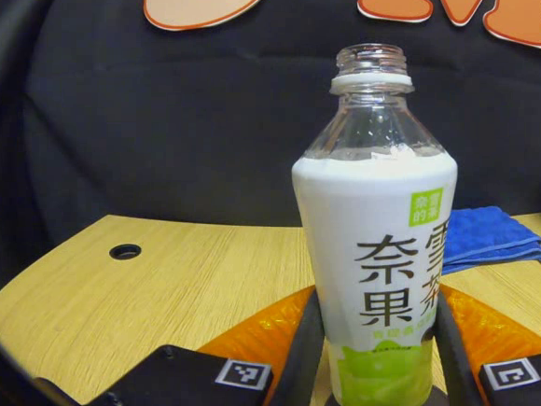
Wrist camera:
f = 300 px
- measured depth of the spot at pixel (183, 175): 53.7 cm
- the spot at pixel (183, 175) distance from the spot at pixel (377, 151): 49.8 cm
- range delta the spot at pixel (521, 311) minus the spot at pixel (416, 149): 14.5 cm
